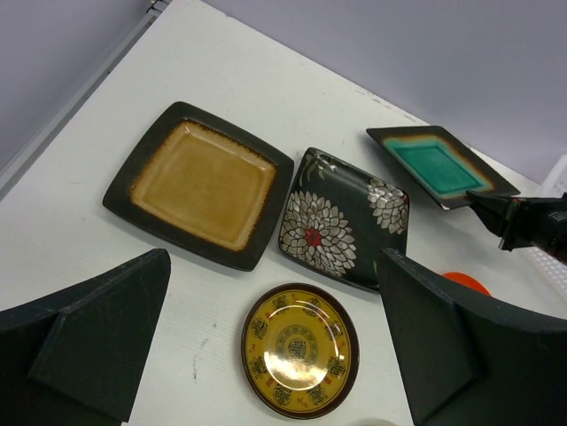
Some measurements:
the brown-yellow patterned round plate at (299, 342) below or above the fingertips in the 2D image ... below
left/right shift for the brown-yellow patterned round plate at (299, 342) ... right by 23 mm
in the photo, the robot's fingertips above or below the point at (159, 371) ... above
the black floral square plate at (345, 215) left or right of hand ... right
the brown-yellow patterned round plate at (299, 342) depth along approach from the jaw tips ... 64 mm
